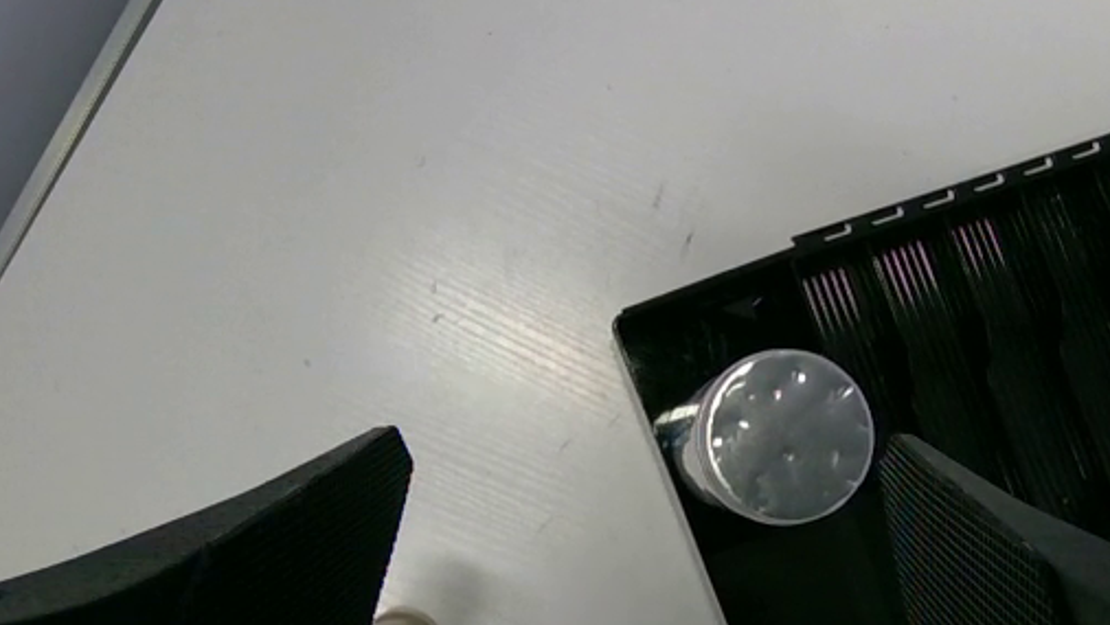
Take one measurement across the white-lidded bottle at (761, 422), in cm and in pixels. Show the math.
Physical size ≈ 5.6 cm
Opposite edges: (726, 372), (825, 513)
Size in the image = √((825 - 726)² + (513 - 372)²) = 172 px
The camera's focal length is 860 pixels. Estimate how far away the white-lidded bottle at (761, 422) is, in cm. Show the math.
Depth = focal length × physical size / size in the image = 860 × 5.6 / 172 = 28.0 cm
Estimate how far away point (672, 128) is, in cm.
45.0
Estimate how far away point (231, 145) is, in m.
0.430
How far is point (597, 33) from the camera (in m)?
0.454
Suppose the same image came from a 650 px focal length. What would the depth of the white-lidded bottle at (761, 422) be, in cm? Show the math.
Depth = focal length × physical size / size in the image = 650 × 5.6 / 172 = 21.2 cm
